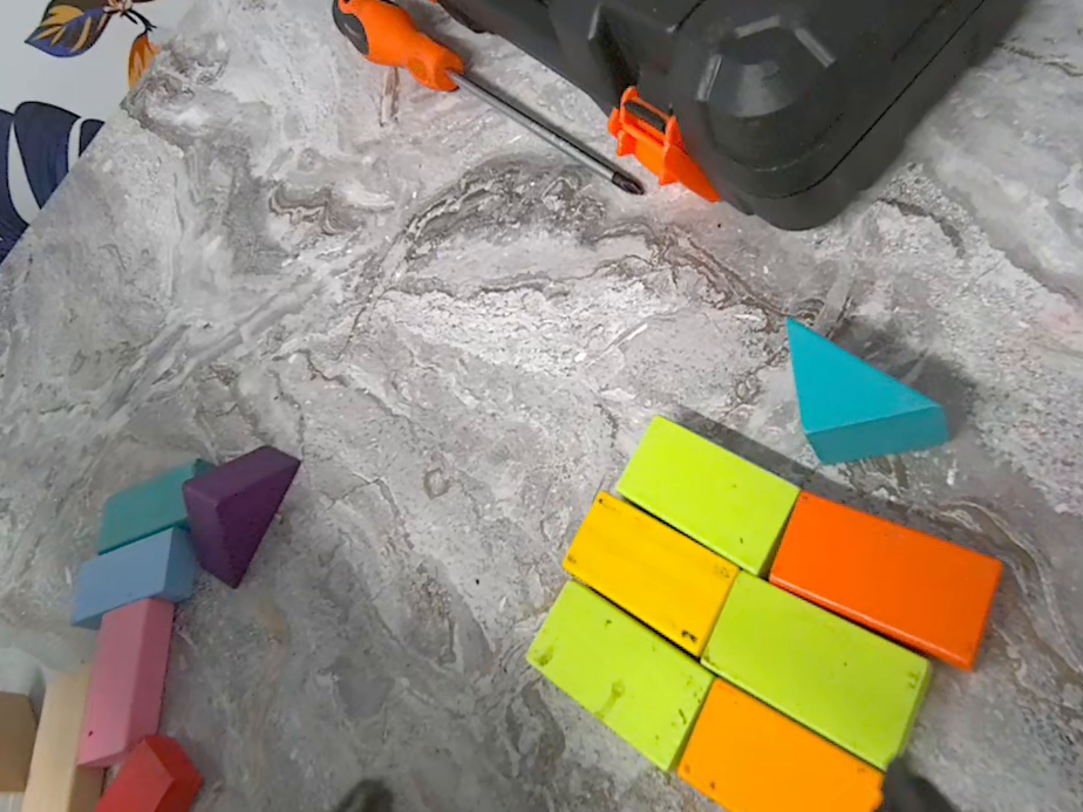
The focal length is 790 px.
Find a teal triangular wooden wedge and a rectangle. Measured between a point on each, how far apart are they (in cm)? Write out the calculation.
Teal triangular wooden wedge: at (863, 415), depth ≈ 23.6 cm
Rectangle: at (903, 581), depth ≈ 22.7 cm
Gap in the image plane ≈ 4.5 cm
Depth gap = 23.6 - 22.7 = 0.9 cm
Total distance = √(gap in the image plane² + depth gap²) = √(4.5² + 0.9²) = 4.6 cm
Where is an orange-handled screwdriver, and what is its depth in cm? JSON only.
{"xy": [379, 29], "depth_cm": 43.9}
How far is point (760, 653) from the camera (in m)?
0.236
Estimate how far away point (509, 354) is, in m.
0.341
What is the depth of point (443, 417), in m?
0.341
